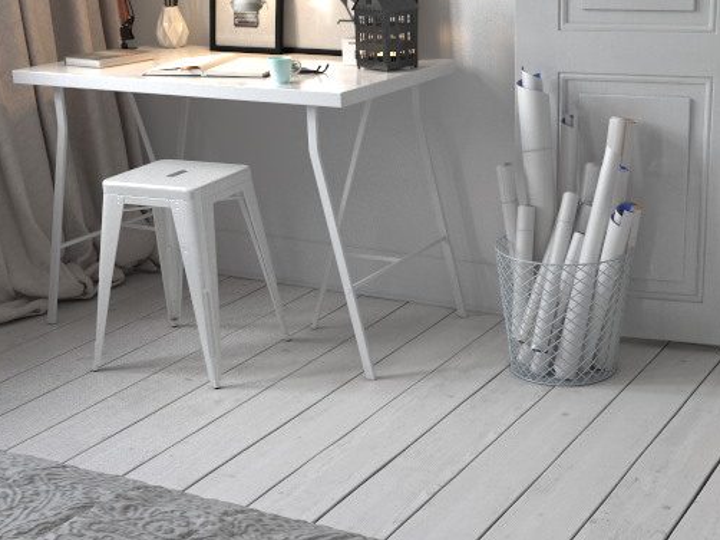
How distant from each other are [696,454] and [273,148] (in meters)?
1.86

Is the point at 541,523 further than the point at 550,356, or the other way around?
the point at 550,356

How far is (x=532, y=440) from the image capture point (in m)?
3.03

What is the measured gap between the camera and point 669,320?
11.6 ft

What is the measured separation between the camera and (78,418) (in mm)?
3284

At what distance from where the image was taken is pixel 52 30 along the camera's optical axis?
4066 millimetres

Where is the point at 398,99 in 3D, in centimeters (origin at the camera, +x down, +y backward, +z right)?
(-52, -391, 12)

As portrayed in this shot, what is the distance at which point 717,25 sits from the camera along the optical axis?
3270 millimetres

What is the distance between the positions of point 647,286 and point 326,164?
114cm

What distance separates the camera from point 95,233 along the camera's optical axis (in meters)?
4.05

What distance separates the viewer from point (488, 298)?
12.9ft

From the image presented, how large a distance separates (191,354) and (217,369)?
0.96 feet

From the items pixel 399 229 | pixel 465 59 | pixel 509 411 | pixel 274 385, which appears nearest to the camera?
pixel 509 411

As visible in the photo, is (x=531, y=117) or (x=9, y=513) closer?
(x=9, y=513)

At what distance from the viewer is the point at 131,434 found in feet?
10.4

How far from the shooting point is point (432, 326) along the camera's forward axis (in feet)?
12.6

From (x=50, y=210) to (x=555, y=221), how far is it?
1.64 m

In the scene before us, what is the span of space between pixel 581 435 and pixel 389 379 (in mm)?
620

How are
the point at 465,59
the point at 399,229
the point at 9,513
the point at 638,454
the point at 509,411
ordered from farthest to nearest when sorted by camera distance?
the point at 399,229
the point at 465,59
the point at 509,411
the point at 638,454
the point at 9,513

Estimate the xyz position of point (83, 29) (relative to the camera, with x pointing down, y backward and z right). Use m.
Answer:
(-0.75, -4.10, -0.85)

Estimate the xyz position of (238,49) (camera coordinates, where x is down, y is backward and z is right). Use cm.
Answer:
(-67, -399, -37)

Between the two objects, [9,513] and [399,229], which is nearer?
[9,513]

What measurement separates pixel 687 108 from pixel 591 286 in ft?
1.80
